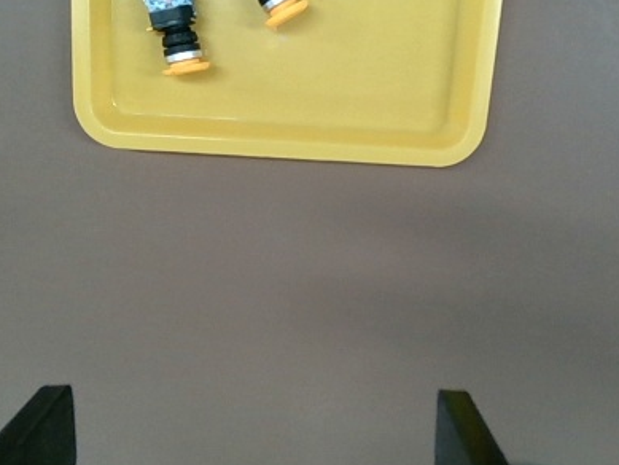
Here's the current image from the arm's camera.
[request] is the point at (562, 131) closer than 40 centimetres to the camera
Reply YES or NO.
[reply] NO
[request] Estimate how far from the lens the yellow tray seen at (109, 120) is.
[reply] about 49.5 centimetres
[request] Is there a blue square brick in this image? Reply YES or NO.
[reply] NO
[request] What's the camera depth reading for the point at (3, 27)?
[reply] about 48.6 centimetres
